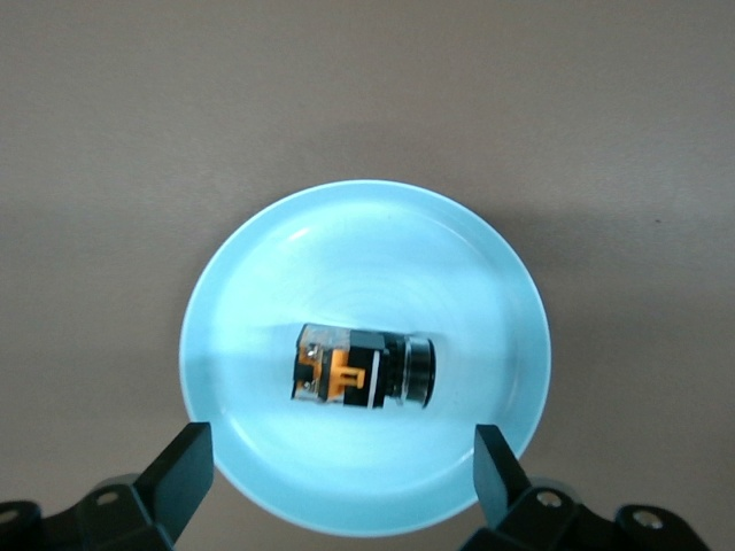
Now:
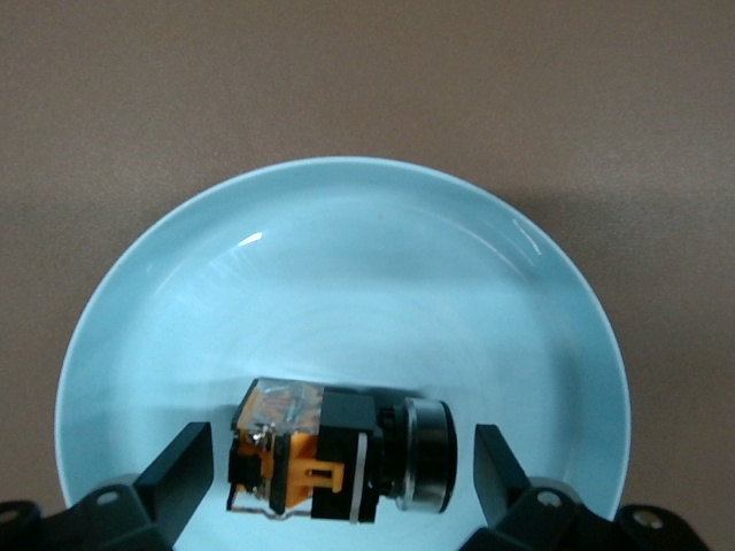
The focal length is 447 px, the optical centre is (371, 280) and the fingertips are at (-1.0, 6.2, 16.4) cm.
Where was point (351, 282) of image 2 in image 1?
[370, 261]
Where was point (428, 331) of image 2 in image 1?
[422, 295]
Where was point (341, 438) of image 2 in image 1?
[363, 354]
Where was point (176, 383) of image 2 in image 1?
[251, 327]
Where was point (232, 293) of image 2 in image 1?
[291, 266]
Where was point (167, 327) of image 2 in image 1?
[248, 288]
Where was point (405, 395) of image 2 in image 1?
[404, 335]
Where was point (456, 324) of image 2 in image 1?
[439, 291]
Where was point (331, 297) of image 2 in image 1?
[356, 270]
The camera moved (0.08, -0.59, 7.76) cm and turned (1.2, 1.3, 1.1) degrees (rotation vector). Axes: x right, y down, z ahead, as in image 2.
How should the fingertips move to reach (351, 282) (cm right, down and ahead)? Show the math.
Match in image 1: (370, 261)
Lens distortion: small
Without the rotation = (370, 261) rotated by (-1.2, -1.3, -1.1) degrees = (360, 270)
Parallax in y = 270 - 282 = -12 px
Pixels from centre = 270 - 280 = -10 px
Depth = (focal length * move down - pixels from centre * move ahead) / parallax = (447 * (-0.59) - (-10) * 7.76) / (-12) = (-263.73 - (-77.6)) / (-12) = -186.13 / (-12) = 15.5 cm
Right of the camera = (x - centre x) * depth / focal length = (351 - 371) * 15.5 / 447 = -0.7 cm
Down from the camera = (y - centre y) * depth / focal length = (282 - 280) * 15.5 / 447 = 0.1 cm
Offset = (right, down, depth) - fingertips = (-0.7, 0.1, 15.5) - (-1.0, 6.2, 16.4) = (0.3, -6.1, -0.9) cm
Between the fingers? no
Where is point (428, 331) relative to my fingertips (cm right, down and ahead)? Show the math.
Match in image 1: (422, 295)
Lens distortion: small
Without the rotation = (422, 295) rotated by (-1.2, -1.3, -1.1) degrees = (412, 303)
Parallax in y = 303 - 331 = -28 px
Pixels from centre = 303 - 280 = 23 px
Depth = (focal length * move down - pixels from centre * move ahead) / parallax = (447 * (-0.59) - 23 * 7.76) / (-28) = (-263.73 - 178.48) / (-28) = -442.21 / (-28) = 15.8 cm
Right of the camera = (x - centre x) * depth / focal length = (428 - 371) * 15.8 / 447 = 2.0 cm
Down from the camera = (y - centre y) * depth / focal length = (331 - 280) * 15.8 / 447 = 1.8 cm
Offset = (right, down, depth) - fingertips = (2.0, 1.8, 15.8) - (-1.0, 6.2, 16.4) = (3.0, -4.4, -0.6) cm
Between the fingers? no
